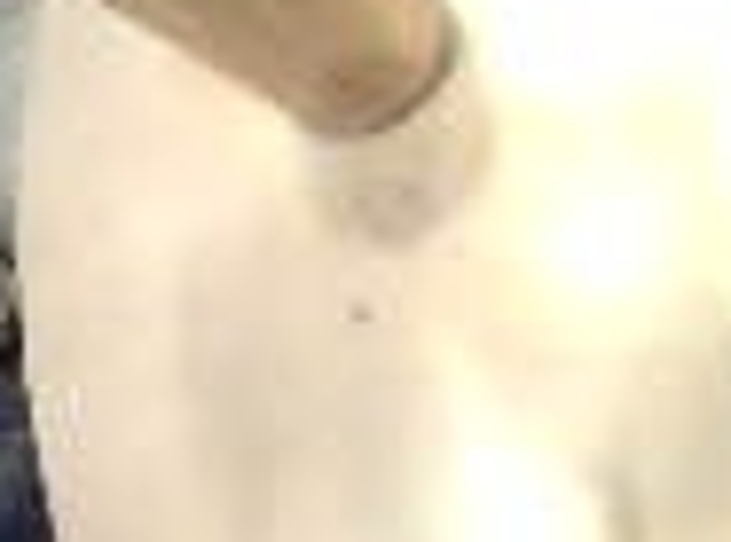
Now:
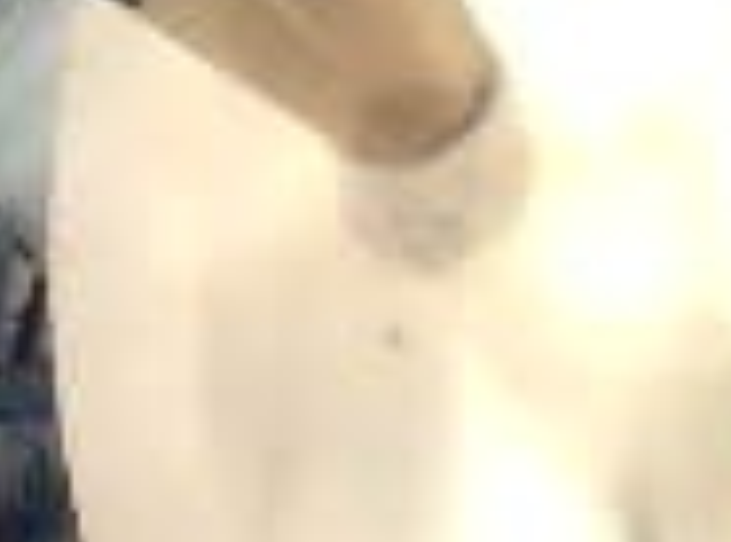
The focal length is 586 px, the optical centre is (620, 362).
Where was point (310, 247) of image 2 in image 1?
[275, 228]
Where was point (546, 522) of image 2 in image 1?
[528, 508]
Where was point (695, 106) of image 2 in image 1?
[672, 72]
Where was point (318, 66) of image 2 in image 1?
[274, 39]
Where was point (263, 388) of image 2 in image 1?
[234, 379]
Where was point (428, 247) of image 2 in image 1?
[391, 221]
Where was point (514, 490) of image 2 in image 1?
[494, 476]
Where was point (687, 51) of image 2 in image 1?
[662, 16]
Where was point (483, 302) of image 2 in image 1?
[456, 281]
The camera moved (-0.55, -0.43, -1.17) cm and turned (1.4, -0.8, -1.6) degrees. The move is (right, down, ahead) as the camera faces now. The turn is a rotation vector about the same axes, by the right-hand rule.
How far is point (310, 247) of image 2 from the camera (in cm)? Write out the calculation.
Same point in image 1: (275, 228)
Lens distortion: too large to triangulate
Depth ~ 30.2 cm
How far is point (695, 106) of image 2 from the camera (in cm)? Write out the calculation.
Same point in image 1: (672, 72)
Lens distortion: too large to triangulate
Depth ~ 28.7 cm
